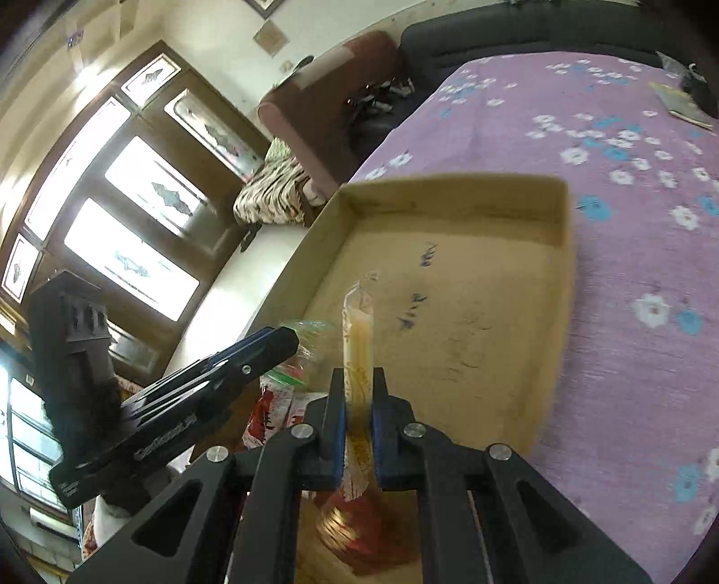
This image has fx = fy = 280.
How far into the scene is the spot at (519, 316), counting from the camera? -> 0.137 meters
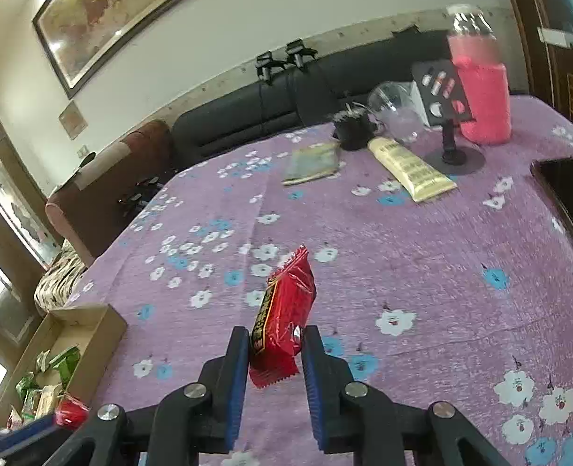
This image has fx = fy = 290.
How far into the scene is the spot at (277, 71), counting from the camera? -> 1.346 meters
